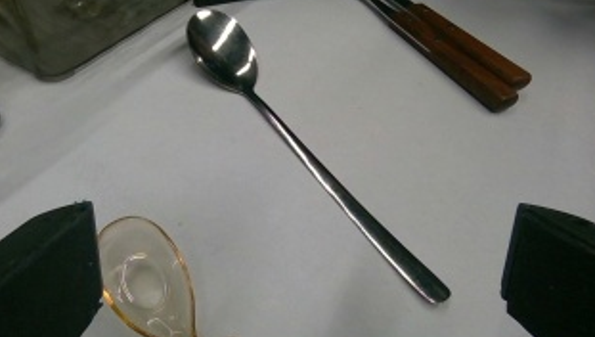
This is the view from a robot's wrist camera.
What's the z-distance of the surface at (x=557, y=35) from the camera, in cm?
Close to 32.4 cm.
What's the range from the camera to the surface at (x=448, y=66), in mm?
I'd estimate 257 mm.
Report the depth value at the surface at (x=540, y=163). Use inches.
Somewhere near 8.7 in.
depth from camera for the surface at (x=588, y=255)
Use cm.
Looks like 6.7 cm.
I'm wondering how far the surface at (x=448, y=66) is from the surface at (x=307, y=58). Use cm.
roughly 8.4 cm
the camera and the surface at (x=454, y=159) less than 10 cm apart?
no
